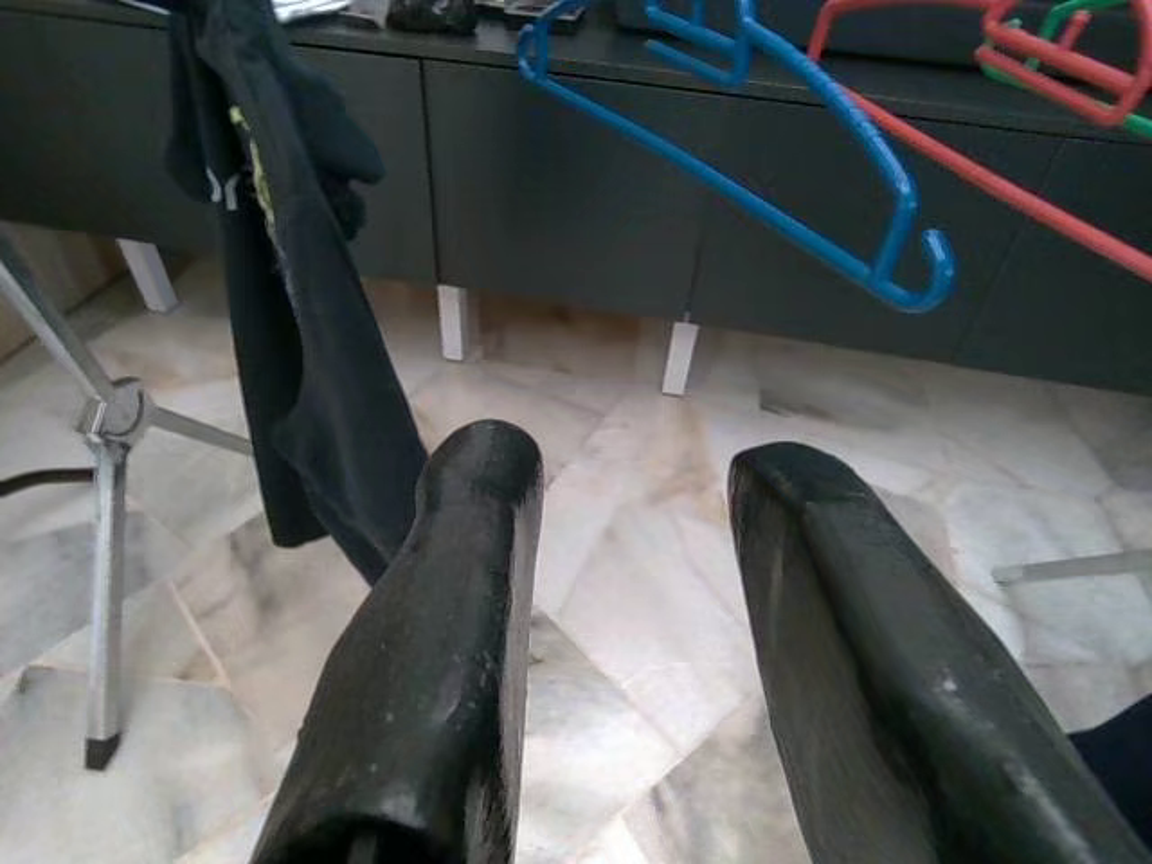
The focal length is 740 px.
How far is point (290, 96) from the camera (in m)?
0.41
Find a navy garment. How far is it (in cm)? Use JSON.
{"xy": [270, 148], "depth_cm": 35.4}
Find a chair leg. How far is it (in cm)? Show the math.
Location: (101, 742)
Edges: (103, 769), (109, 442)
Size in pixels = √((109 − 103)² + (769 − 442)²) = 327 px
Physical size ≈ 35.3 cm
Depth = focal length × physical size / size in pixels = 740 × 35.3 / 327 = 79.9 cm
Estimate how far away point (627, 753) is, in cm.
82.8
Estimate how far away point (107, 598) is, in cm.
78.0
